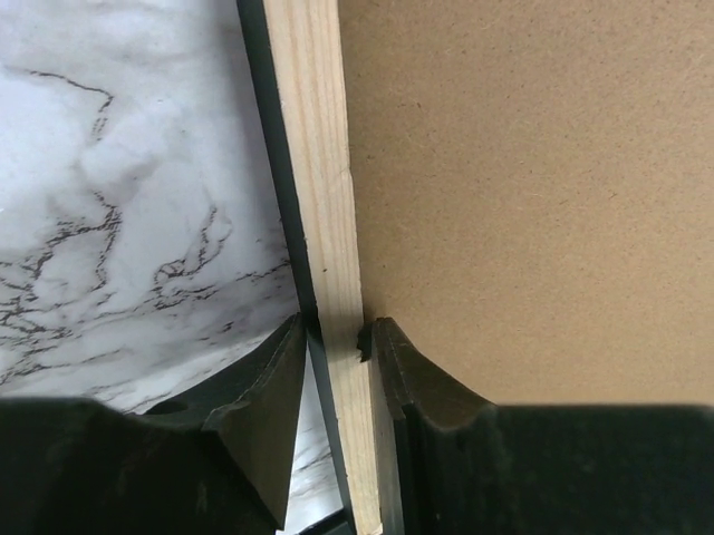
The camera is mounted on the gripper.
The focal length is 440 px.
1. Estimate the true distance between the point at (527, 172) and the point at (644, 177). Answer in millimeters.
55 mm
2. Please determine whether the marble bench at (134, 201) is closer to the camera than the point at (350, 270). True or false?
True
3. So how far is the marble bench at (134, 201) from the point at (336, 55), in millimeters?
61 mm
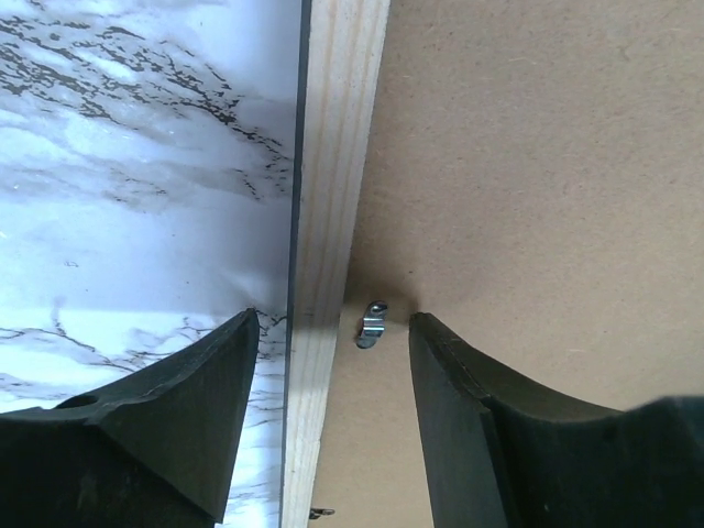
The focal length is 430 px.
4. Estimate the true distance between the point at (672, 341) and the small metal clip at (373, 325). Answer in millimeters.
149 mm
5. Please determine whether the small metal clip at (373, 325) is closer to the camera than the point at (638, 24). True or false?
False
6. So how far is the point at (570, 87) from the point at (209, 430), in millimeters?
126 mm
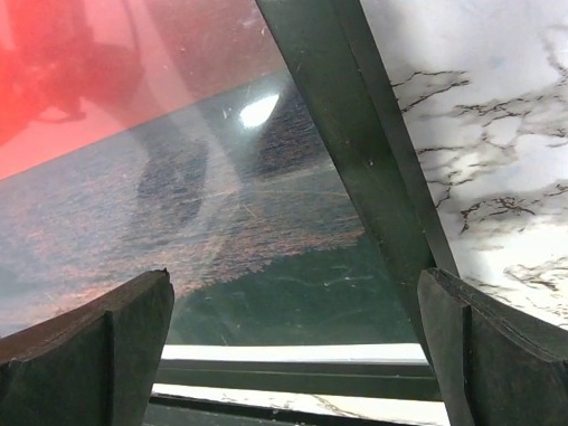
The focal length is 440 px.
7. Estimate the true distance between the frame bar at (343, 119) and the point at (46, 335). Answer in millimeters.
98 mm
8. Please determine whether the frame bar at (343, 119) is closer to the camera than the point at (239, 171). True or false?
True
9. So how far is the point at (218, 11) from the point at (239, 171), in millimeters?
59 mm
